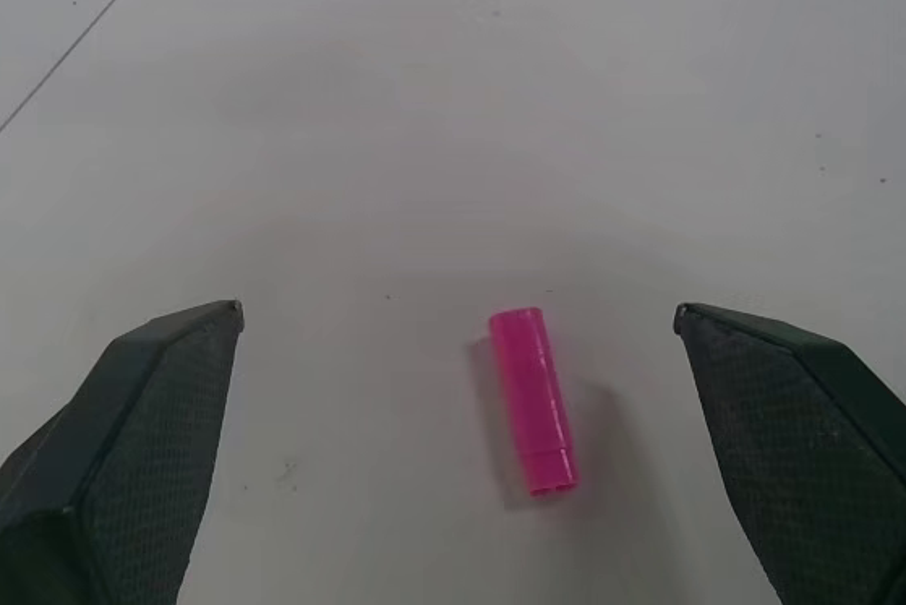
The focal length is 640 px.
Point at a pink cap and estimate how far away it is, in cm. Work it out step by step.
Pixel: (534, 401)
Edge pixels: (512, 310), (553, 492)
Apparent size = √((553 − 512)² + (492 − 310)²) = 187 px
Physical size ≈ 3.2 cm
Distance = focal length × physical size / apparent size = 640 × 3.2 / 187 = 11.0 cm
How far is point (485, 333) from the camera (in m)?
0.125
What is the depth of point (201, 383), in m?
0.083
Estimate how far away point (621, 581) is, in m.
0.099
